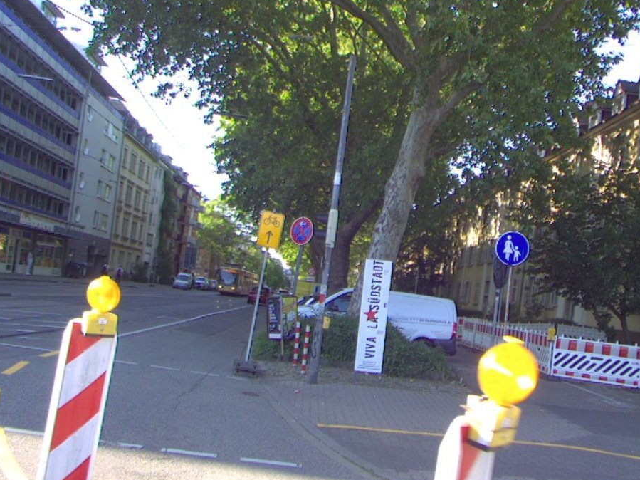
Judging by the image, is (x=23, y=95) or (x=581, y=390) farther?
(x=23, y=95)

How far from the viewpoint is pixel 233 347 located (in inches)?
739

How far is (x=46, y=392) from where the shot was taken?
8574 millimetres

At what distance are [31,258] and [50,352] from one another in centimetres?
4223

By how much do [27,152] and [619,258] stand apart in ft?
152

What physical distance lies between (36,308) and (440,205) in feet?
78.4

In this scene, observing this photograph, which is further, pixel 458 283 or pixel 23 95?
pixel 458 283

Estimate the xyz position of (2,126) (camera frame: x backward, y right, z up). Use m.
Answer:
(-46.24, -19.84, 6.71)

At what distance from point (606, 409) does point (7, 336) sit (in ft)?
37.7

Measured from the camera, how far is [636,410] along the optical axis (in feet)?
42.8

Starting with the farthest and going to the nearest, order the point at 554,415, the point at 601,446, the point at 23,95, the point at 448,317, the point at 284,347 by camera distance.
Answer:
the point at 23,95 > the point at 448,317 > the point at 284,347 > the point at 554,415 > the point at 601,446

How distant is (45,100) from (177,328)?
36.0m

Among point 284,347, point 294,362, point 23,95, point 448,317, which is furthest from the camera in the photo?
point 23,95

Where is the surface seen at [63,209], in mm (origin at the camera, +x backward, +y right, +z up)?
(-58791, -20622, 2275)

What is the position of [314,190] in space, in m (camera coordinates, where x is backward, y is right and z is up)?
(-40.60, -0.27, 2.65)

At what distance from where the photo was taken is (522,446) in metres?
8.24

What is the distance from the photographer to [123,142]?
237 feet

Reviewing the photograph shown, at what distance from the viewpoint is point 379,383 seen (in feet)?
44.7

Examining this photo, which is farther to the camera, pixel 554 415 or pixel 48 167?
pixel 48 167

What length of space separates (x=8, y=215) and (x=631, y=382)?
42523mm

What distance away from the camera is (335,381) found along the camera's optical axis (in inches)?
517

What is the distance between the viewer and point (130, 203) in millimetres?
77899

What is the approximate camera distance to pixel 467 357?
22.6 metres
